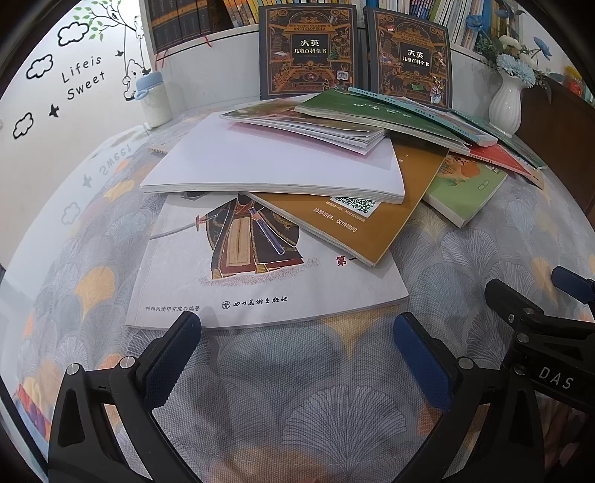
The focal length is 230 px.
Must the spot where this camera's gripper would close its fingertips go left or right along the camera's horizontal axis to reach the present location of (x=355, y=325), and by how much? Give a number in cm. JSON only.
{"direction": "right", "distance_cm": 3.1}

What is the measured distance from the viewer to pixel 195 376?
0.097 metres

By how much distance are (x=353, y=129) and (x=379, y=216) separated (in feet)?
0.239

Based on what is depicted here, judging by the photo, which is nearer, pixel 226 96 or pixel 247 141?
pixel 247 141

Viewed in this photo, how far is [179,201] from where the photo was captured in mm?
183

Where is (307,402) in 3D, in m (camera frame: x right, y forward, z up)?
(0.006, 0.088, -0.071)

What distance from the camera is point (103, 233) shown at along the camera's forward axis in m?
0.166

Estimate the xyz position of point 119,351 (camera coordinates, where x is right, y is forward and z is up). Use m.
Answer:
(-0.110, 0.102, -0.065)

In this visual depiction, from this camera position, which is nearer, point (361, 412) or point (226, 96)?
point (361, 412)

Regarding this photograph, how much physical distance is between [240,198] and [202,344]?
0.114 m

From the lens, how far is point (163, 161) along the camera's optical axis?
0.629ft

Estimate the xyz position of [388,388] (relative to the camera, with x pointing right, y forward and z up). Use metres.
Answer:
(0.044, 0.088, -0.067)

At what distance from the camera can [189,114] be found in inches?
16.79

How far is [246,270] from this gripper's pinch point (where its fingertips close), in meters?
0.036

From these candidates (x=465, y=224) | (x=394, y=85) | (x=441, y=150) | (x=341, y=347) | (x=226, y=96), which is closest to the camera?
(x=341, y=347)

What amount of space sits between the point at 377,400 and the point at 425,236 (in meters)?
0.107

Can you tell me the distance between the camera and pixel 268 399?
0.294ft

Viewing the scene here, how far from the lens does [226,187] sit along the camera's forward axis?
157mm

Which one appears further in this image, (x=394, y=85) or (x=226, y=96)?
(x=226, y=96)

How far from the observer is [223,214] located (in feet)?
0.546

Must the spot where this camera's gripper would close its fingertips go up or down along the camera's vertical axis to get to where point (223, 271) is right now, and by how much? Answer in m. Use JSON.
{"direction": "up", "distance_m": 0.021}

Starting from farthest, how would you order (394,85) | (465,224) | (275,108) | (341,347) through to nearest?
(394,85)
(275,108)
(465,224)
(341,347)

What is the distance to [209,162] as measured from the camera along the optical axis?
0.573 ft

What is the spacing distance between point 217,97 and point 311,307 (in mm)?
562

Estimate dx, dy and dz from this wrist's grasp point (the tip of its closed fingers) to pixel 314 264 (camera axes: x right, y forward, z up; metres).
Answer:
(0.012, 0.003, 0.025)

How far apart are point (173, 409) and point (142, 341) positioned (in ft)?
0.150

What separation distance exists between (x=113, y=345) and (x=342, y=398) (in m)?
0.140
